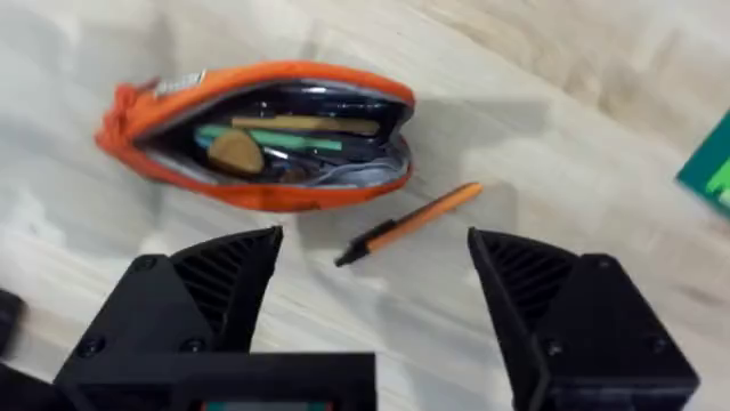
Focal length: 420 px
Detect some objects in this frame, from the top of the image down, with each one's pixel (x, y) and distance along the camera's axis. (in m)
orange pencil case: [151, 128], 0.254 m
green pen: [205, 135], 0.308 m
wooden round object: [233, 150], 0.313 m
orange pen: [389, 231], 0.365 m

